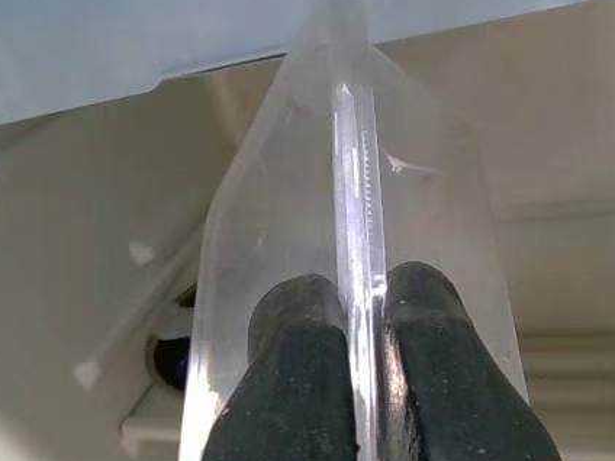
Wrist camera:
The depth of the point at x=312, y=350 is 2.7 inches.
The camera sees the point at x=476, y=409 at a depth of 2.4 inches.
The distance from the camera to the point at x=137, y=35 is 7.5 inches.
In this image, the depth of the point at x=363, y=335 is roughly 3.2 inches.
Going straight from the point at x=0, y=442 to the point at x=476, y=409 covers 11.4 inches.
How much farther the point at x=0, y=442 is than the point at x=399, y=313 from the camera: 8.0 inches.
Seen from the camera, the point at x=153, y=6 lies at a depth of 7.2 inches.
